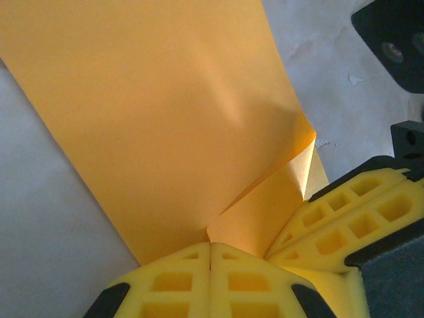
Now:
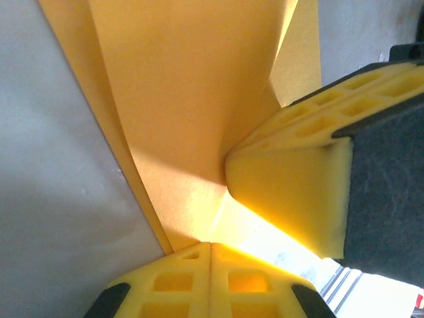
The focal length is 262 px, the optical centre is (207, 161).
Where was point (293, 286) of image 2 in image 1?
on the gripper
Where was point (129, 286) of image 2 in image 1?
on the gripper
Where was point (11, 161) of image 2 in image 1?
out of view
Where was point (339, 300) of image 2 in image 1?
out of view
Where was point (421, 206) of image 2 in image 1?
out of view
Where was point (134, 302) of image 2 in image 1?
on the gripper
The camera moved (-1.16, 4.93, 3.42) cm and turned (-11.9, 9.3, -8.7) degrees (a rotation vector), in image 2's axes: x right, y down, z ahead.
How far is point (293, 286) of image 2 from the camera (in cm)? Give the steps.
Match in image 1: it moves with the camera, so can't triangulate
Depth ~ 6.3 cm
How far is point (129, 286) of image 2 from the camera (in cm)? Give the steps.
Match in image 1: it moves with the camera, so can't triangulate
Depth ~ 6.3 cm
